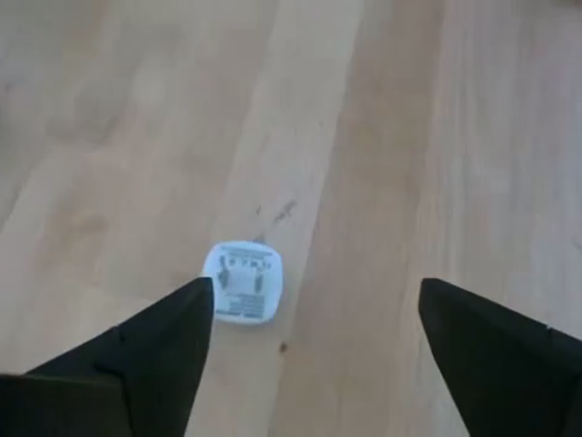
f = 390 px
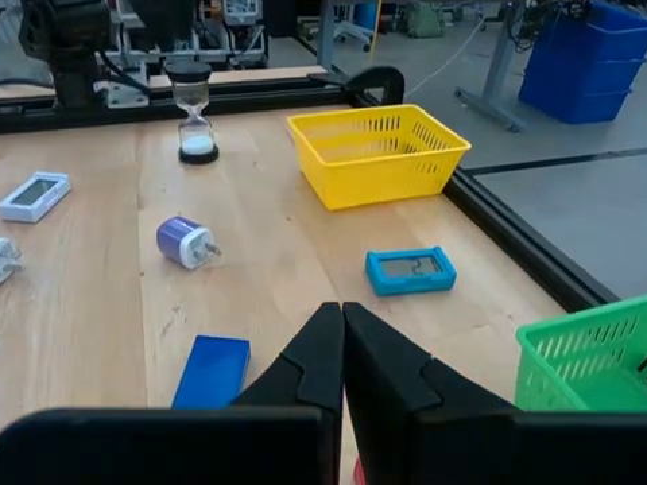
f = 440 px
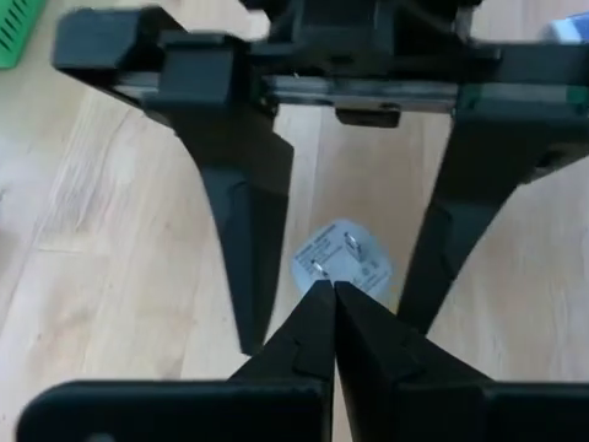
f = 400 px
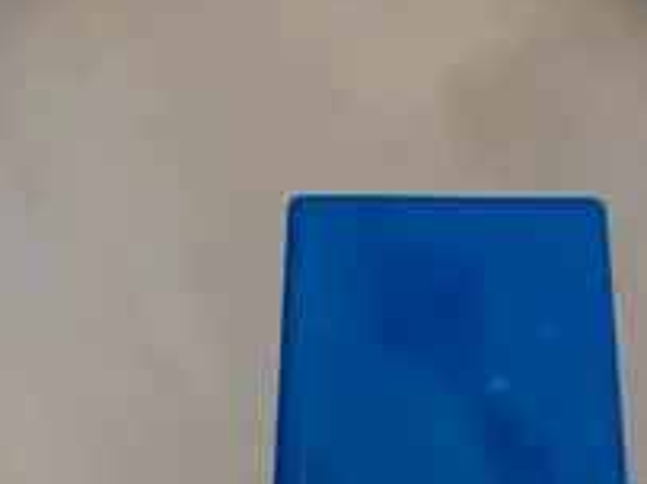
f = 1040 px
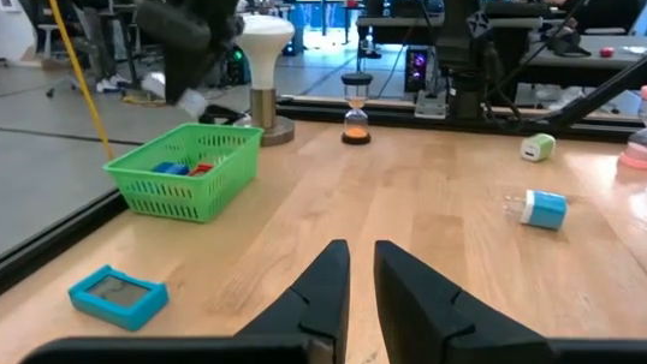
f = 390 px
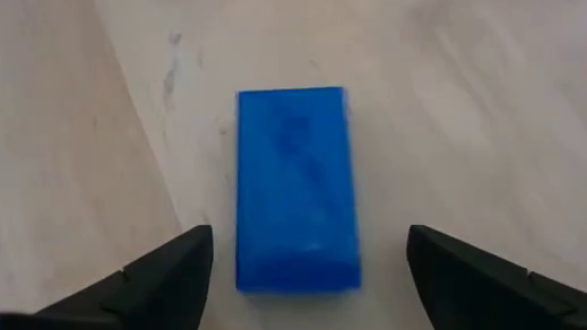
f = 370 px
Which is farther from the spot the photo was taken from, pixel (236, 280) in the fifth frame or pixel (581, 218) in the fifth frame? Pixel (581, 218) in the fifth frame, I'd say.
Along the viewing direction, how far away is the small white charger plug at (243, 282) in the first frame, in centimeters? I'd estimate 14 centimetres.
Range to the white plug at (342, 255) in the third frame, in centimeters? Looks like 13 centimetres.
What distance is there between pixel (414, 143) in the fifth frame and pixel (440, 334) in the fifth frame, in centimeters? About 54 centimetres.
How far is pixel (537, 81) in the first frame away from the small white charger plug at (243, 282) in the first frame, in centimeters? About 20 centimetres, straight-line.
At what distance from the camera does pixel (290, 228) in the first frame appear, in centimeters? Estimated at 18 centimetres.
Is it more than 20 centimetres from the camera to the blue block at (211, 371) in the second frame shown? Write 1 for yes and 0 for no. 1
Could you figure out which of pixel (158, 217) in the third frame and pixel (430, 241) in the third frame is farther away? Probably pixel (158, 217) in the third frame.
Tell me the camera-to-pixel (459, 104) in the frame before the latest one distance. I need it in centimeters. Maybe 63 centimetres.
